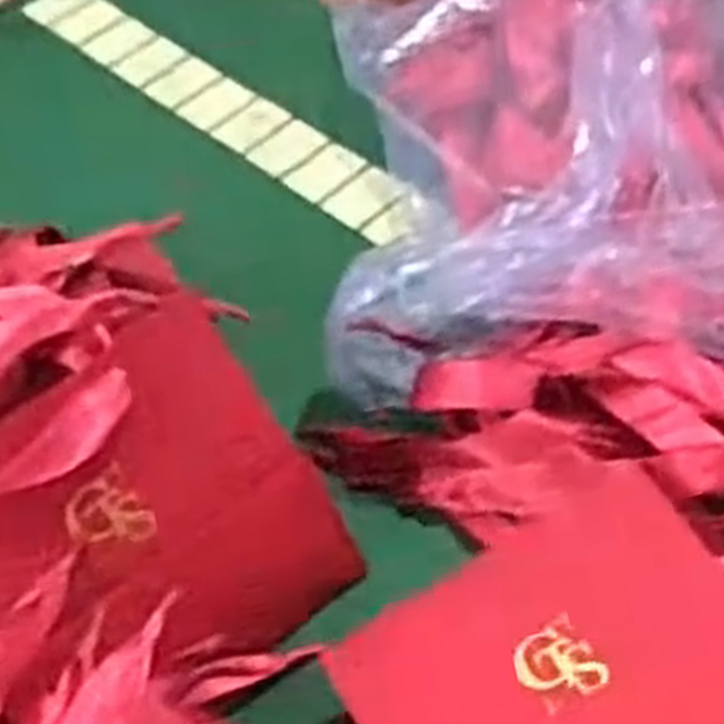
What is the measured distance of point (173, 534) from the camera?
46.5cm

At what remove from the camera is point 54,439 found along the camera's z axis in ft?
1.415

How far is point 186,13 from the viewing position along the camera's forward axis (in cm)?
76.9

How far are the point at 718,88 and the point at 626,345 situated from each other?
178 mm

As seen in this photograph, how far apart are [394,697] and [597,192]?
0.226m

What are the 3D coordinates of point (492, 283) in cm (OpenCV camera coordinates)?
(5.3, -3.1, 49.2)

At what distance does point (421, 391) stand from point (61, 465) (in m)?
0.168

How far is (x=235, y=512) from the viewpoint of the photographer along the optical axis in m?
0.479

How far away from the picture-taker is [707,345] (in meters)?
0.481

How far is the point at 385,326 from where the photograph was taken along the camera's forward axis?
533 mm

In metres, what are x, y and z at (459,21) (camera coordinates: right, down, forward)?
(0.053, -0.176, 0.663)

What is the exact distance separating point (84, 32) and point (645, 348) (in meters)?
0.442

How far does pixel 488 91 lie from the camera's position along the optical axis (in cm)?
64.1

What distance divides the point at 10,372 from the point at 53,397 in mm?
18

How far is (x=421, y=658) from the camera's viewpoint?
42.7 cm

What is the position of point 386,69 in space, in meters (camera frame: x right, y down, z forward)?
(0.015, -0.152, 0.668)

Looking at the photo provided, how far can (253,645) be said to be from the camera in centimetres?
47.6
